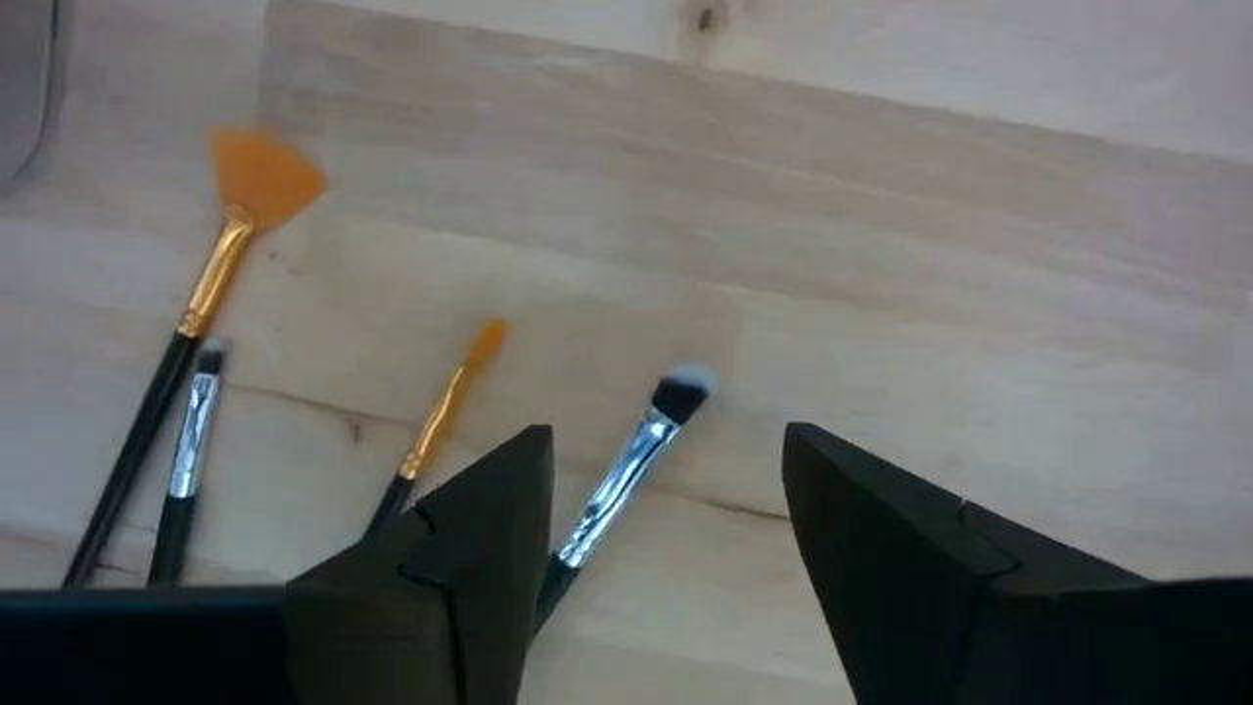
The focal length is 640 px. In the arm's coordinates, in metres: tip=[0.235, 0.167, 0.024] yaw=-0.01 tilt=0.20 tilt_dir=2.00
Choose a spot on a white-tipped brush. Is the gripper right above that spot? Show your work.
White-tipped brush: pixel (637, 461)
Spot straight below the gripper: (683, 403)
Gap right in the image ≈ -0.010 m
Gap up in the image ≈ -0.013 m
Image right, in the arm's axes = (cos(yaw), sin(yaw)) = (cos(-0.01), sin(-0.01)) = (1.000, -0.010)
Image up, in the arm's axes = (-sin(yaw), cos(yaw)) = (0.010, 1.000)
Move = gap right * image right + gap up * image up = -0.010 * (1.000, -0.010) + (-0.013) * (0.010, 1.000) = (-0.010, -0.013) m
Goal = tip + move = (0.235, 0.167) + (-0.010, -0.013) = (0.225, 0.154) m
Distance to move = sqrt((-0.010)^2 + (-0.013)^2) = 0.016 m
Lined up (within 0.02 m)? 0.016 < 0.02, so yes
